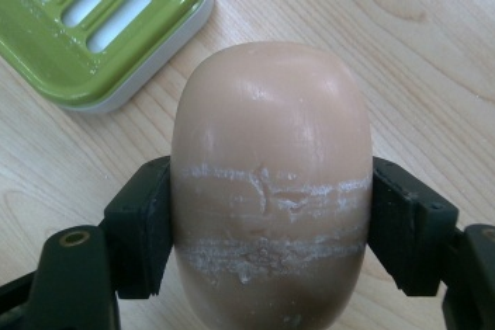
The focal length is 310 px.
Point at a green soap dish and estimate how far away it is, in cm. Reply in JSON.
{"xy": [87, 48], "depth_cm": 14.9}
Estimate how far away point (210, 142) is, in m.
0.073
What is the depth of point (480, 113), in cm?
16.0
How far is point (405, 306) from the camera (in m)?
0.169
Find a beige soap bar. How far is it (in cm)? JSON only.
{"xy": [272, 150], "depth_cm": 7.1}
